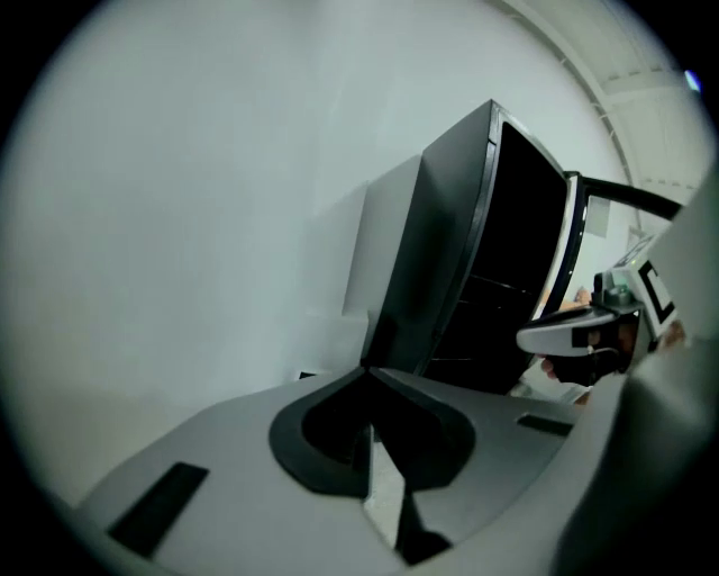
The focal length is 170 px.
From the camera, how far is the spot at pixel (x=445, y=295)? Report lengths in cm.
32.5 cm
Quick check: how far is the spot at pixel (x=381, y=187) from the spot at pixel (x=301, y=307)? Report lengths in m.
0.516 m
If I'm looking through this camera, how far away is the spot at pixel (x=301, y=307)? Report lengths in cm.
58.9 cm
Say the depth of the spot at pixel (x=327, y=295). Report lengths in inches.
23.3 in
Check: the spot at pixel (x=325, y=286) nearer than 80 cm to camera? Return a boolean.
true
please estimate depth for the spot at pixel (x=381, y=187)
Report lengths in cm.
55.1 cm
